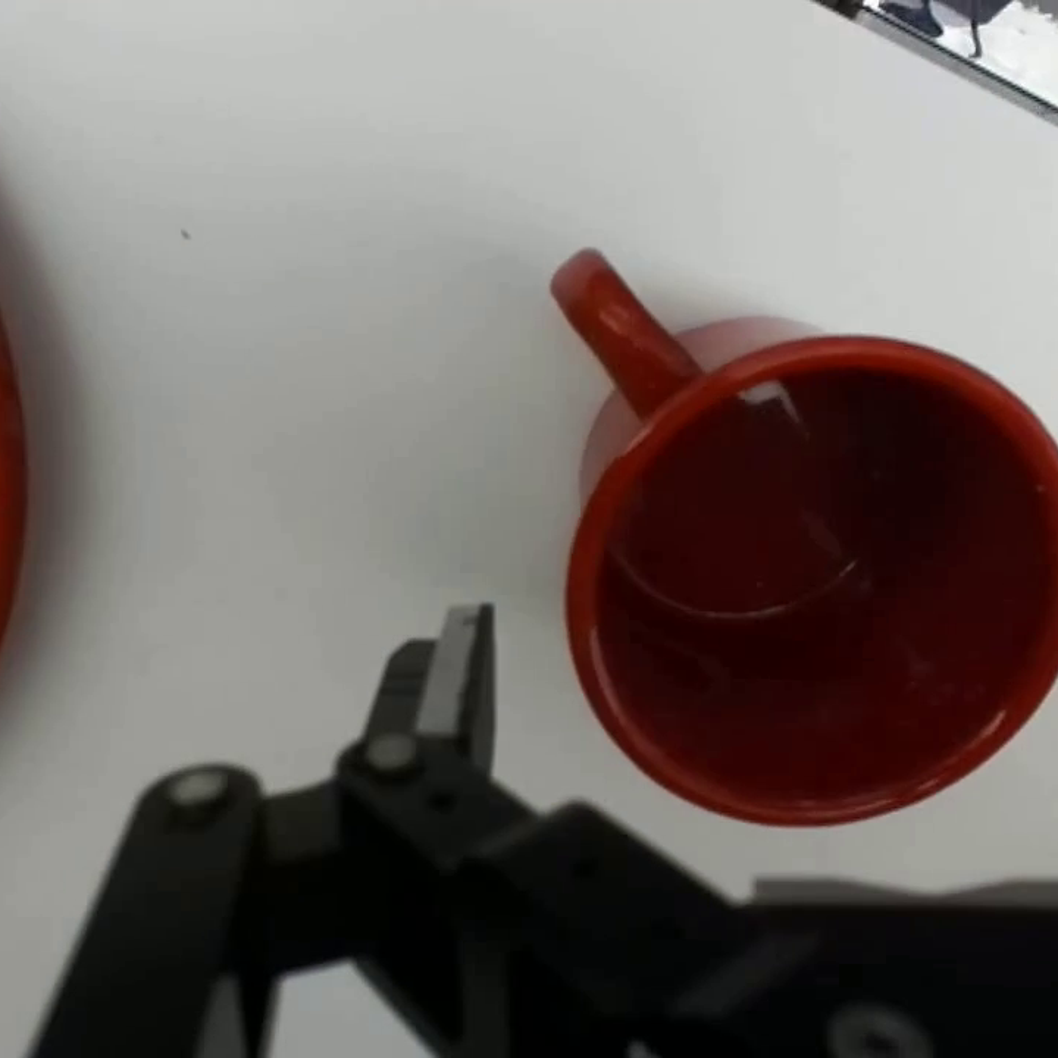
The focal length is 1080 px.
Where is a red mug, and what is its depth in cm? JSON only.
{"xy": [832, 553], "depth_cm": 26.9}
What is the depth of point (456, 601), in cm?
27.5
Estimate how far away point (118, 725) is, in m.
0.28
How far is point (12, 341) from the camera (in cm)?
25.0
